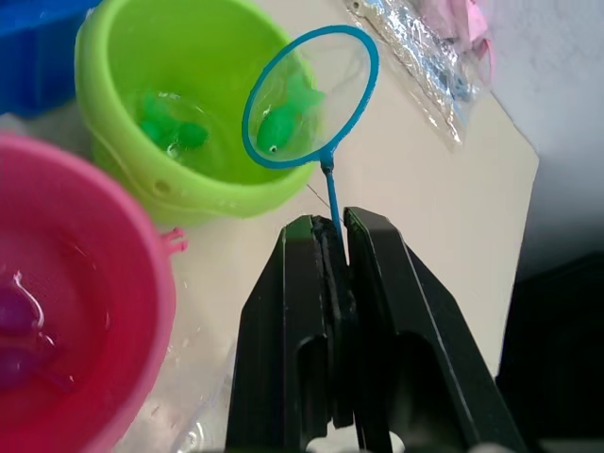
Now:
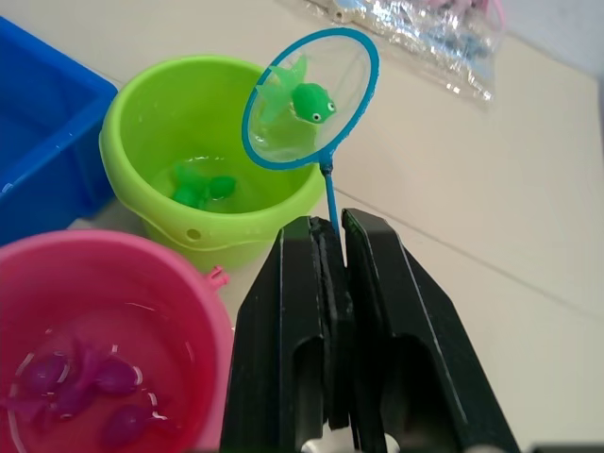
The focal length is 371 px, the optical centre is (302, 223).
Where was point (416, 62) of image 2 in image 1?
[409, 83]
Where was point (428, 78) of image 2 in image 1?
[415, 102]
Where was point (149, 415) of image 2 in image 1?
[39, 363]
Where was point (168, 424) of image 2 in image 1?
[59, 375]
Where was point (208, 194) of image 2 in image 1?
[176, 140]
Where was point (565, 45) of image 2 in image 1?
[531, 120]
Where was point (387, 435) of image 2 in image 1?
on the gripper
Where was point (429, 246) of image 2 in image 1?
hidden
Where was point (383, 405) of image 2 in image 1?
on the gripper
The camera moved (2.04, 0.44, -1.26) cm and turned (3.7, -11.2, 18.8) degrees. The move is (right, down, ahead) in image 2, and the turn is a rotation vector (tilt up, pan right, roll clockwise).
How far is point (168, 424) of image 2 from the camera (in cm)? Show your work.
Same point in image 1: (59, 375)
Lens distortion: small
With the camera's turn undone = (59, 375) rotated by (-3.7, 11.2, -18.8) degrees = (204, 445)
Parallax in x = 204 − 168 = 36 px
Pixels from centre = 204 − 302 = -98 px
Depth = (focal length × move right − pixels from centre × move ahead) / parallax = (371 × 2.04 − (-98) × (-1.26)) / 36 = (756.84 − 123.48) / 36 = 633.36 / 36 = 17.6 cm
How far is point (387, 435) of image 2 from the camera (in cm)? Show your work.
Same point in image 1: it moves with the camera, so can't triangulate
Depth by eye ≈ 6.6 cm
